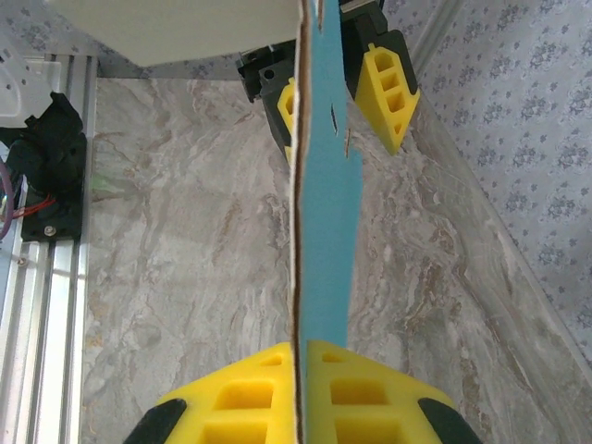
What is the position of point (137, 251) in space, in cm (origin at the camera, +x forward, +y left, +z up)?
(51.2, 22.7, -4.1)

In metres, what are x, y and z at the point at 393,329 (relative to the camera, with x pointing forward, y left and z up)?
(0.532, -0.142, -0.159)

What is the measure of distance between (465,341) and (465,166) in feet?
1.289

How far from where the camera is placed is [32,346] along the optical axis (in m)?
0.421

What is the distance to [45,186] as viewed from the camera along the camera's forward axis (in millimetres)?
496

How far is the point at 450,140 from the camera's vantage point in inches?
32.11

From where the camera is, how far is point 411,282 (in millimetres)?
583

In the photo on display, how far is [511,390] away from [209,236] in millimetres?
500

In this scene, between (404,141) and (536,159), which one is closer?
(536,159)

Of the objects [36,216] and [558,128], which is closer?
[36,216]

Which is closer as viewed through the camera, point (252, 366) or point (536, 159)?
point (252, 366)

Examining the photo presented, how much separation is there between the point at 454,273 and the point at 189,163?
49.0 cm

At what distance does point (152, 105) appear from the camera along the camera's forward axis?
66.8 cm

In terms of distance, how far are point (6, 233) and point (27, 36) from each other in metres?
0.395

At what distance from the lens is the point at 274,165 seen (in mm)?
655

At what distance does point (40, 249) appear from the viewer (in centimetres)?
48.2

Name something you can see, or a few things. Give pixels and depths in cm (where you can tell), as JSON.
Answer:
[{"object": "marbled desk", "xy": [185, 231], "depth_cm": 54.4}, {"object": "paper box", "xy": [324, 231]}]

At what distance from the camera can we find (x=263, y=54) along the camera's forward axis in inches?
8.83
